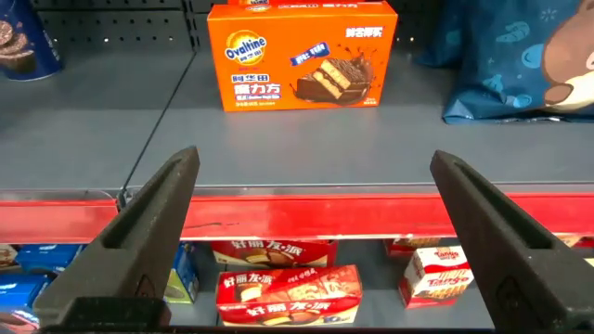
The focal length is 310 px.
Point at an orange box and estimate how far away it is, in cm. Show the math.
Location: (302, 56)
Edges: (214, 58), (389, 54)
Size in the image = √((389 − 214)² + (58 − 54)²) = 175 px
Actual size ≈ 17.4 cm
Distance = focal length × actual size ÷ size in the image = 310 × 17.4 ÷ 175 = 30.8 cm
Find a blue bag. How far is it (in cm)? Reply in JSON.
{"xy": [520, 60], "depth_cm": 28.5}
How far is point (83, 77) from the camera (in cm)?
39.7
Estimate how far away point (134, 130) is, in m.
0.315
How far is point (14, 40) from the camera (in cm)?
35.3
